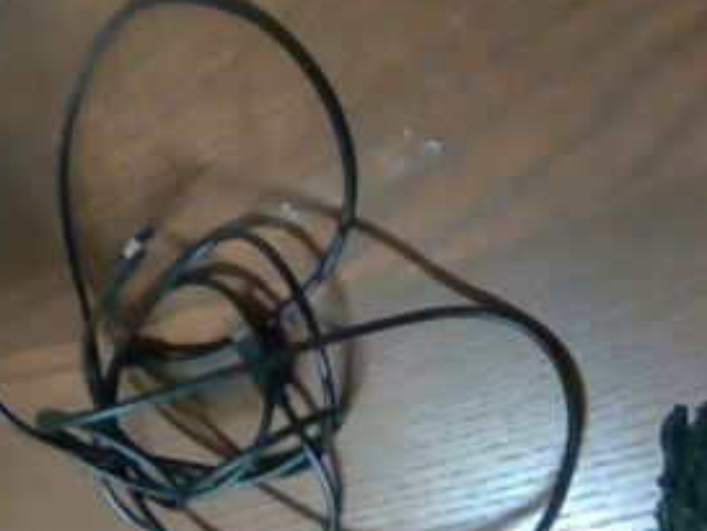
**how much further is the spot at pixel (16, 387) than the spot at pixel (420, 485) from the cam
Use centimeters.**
8.0cm

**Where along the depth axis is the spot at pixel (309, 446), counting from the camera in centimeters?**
37.5cm

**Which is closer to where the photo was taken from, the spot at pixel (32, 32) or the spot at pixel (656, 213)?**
the spot at pixel (656, 213)

